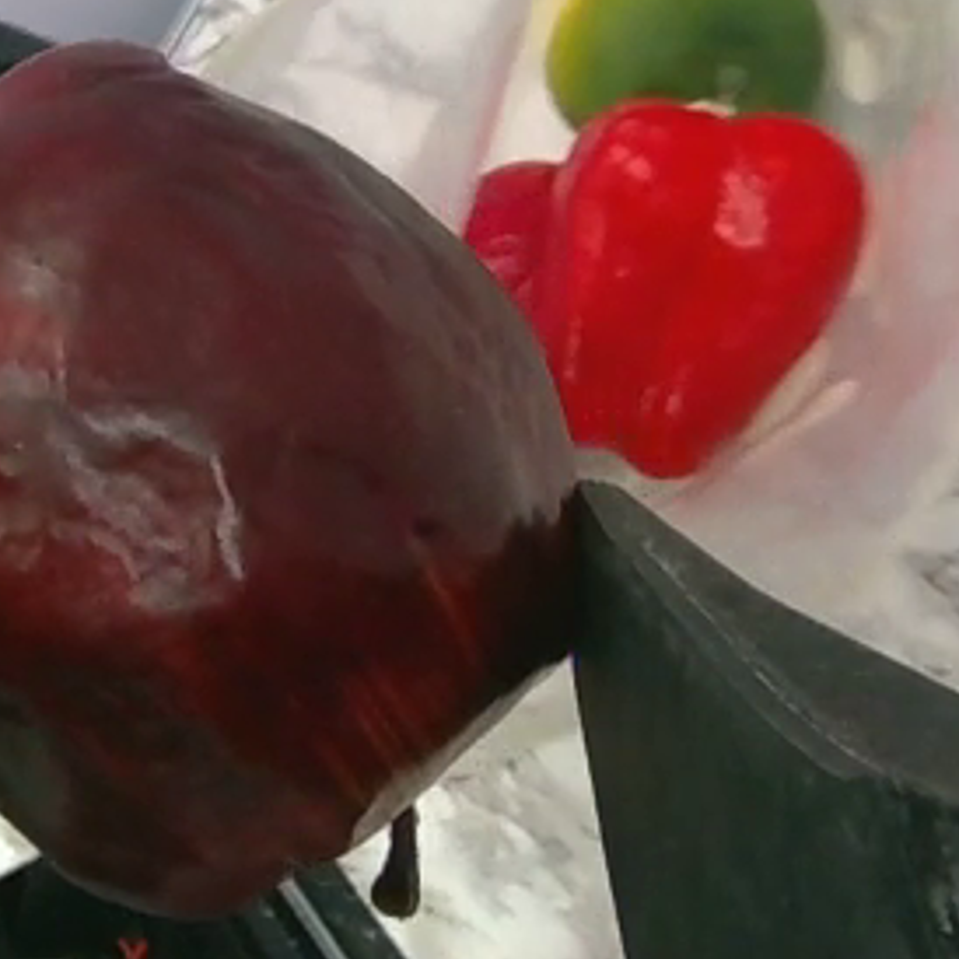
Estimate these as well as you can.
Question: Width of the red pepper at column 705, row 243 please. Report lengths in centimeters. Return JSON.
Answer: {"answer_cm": 6.6}

